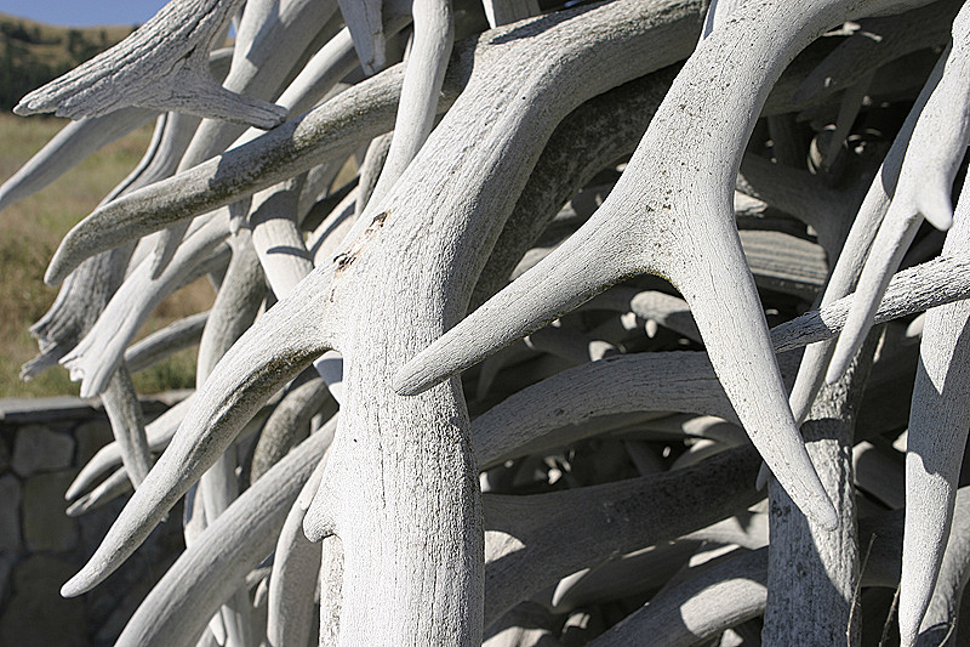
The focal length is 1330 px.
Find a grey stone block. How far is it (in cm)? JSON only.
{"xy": [47, 514], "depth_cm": 400.8}
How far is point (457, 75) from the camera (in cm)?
200.9
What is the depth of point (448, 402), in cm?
174.4
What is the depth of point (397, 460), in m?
1.710
